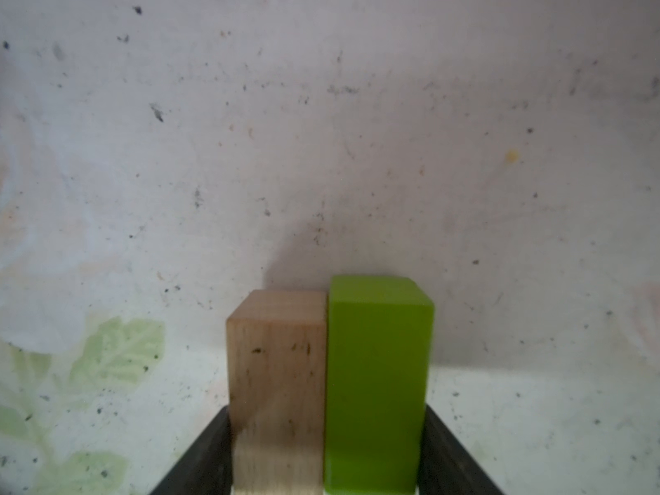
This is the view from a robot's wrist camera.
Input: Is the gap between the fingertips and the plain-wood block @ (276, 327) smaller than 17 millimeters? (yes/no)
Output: No.
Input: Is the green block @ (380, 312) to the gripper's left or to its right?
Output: right
